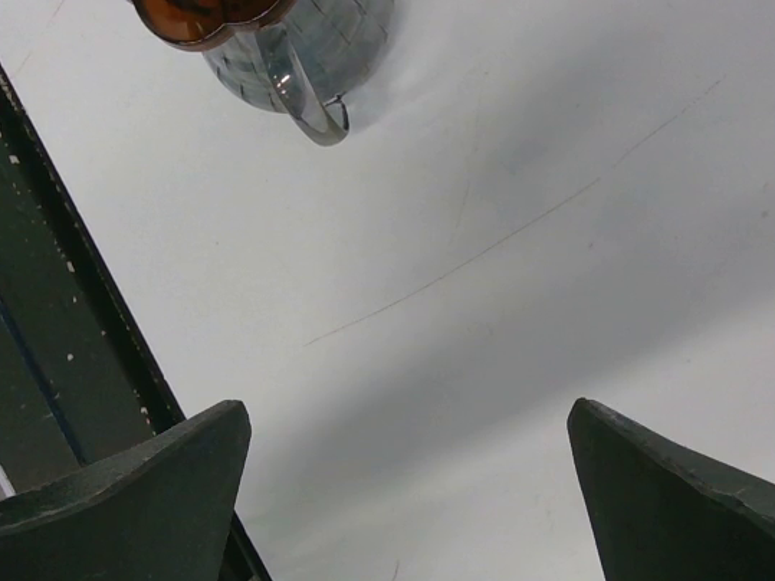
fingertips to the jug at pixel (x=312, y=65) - 19.4 cm
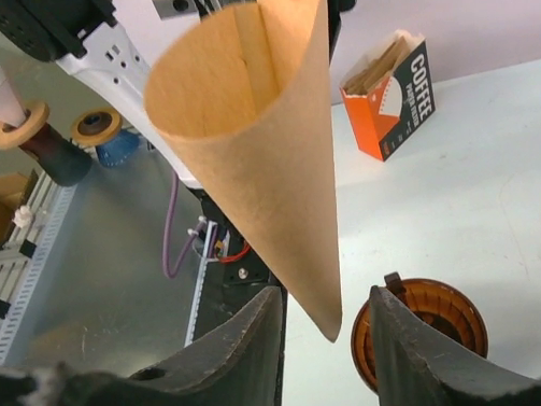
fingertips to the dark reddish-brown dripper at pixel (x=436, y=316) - 24.2 cm
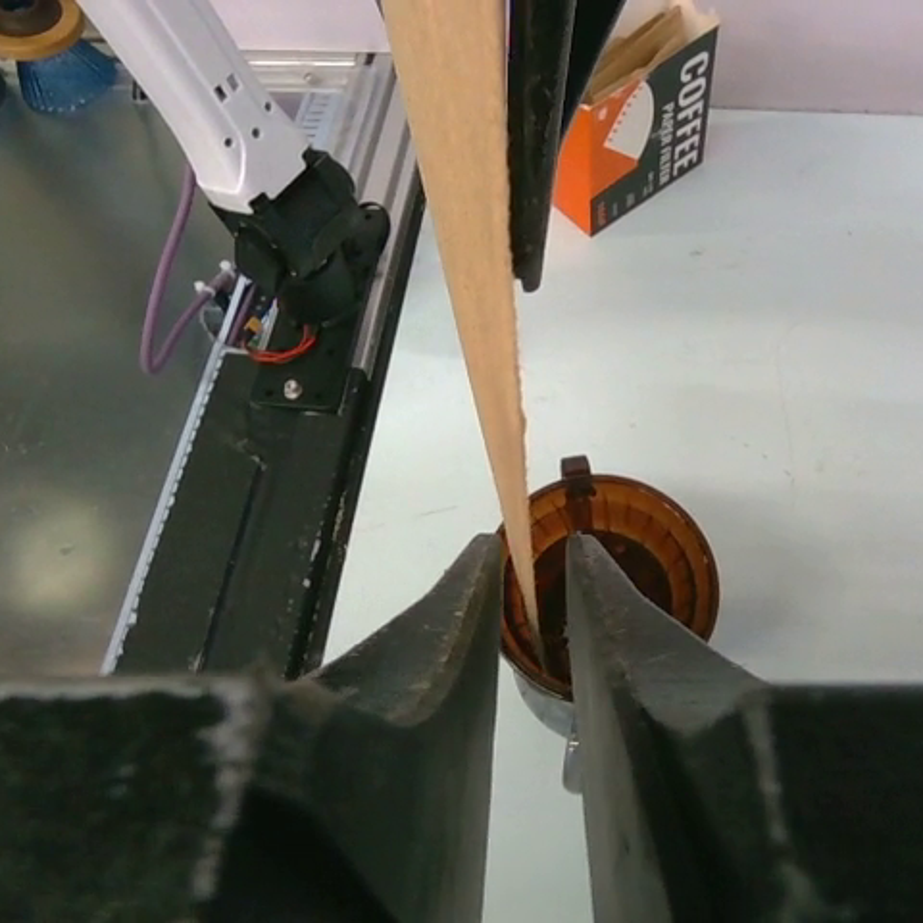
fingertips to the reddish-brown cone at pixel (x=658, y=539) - 21.6 cm
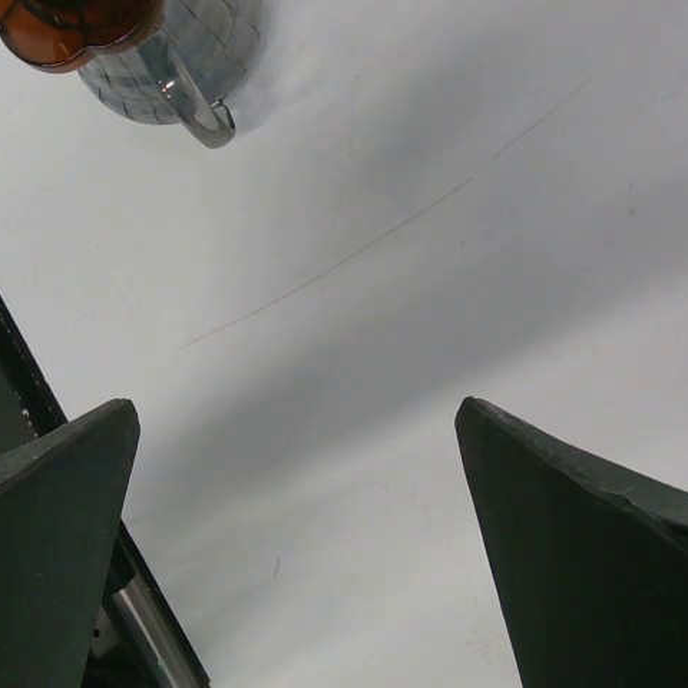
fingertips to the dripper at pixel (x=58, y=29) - 16.7 cm
